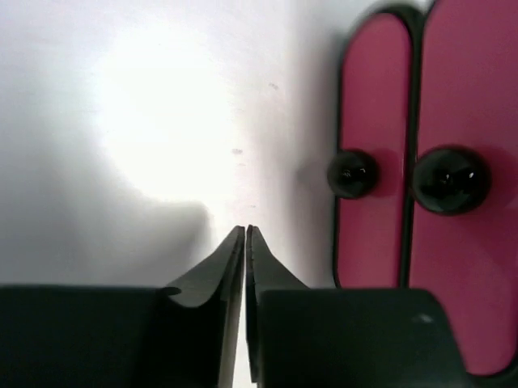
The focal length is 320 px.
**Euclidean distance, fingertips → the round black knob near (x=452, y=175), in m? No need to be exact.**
0.09m

